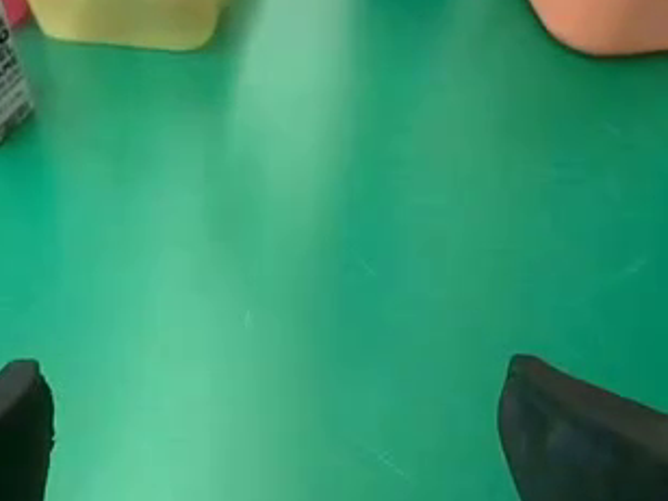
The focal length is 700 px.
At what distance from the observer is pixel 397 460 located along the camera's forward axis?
0.272 meters

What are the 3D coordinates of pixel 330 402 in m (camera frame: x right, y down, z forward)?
(-0.002, 0.061, 0.284)

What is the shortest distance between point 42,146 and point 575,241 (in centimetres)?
27.4

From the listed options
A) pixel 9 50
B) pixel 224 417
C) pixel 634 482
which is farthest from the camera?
pixel 9 50

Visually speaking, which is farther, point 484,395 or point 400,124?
point 400,124

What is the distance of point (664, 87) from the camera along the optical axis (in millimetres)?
426

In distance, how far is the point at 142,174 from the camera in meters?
0.356

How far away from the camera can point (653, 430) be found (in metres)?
0.085

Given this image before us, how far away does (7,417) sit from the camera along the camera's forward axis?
0.079m

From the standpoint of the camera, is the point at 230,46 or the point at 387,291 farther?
the point at 230,46

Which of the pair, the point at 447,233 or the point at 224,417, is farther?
the point at 447,233

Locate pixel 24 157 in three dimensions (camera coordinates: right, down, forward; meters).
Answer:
(-0.166, -0.051, 0.358)

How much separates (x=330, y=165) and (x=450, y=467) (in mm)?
164

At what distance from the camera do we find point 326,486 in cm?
26.3

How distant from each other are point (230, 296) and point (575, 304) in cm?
15.0

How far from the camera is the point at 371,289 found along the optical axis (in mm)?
322

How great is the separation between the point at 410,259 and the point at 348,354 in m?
0.060

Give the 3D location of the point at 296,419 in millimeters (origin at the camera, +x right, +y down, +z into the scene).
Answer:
(-16, 67, 279)

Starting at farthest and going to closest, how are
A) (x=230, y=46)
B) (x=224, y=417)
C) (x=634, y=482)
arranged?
(x=230, y=46) > (x=224, y=417) > (x=634, y=482)

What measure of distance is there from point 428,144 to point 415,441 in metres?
0.168

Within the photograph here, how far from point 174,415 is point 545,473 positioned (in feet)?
0.661

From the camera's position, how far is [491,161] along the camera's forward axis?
379mm

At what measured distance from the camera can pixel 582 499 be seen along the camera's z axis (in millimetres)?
91
